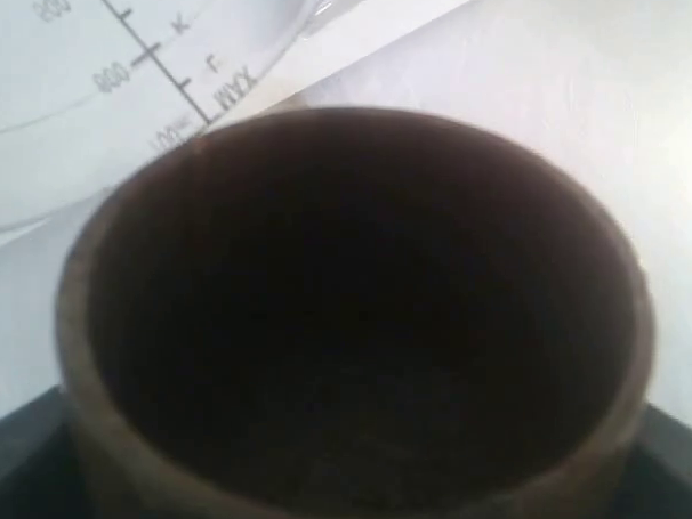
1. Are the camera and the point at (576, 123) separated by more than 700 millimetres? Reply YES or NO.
YES
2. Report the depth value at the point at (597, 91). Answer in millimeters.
~867 millimetres
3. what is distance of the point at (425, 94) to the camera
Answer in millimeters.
~759 millimetres
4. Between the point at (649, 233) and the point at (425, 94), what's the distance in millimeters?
~361 millimetres
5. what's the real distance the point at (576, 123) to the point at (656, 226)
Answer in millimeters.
~182 millimetres
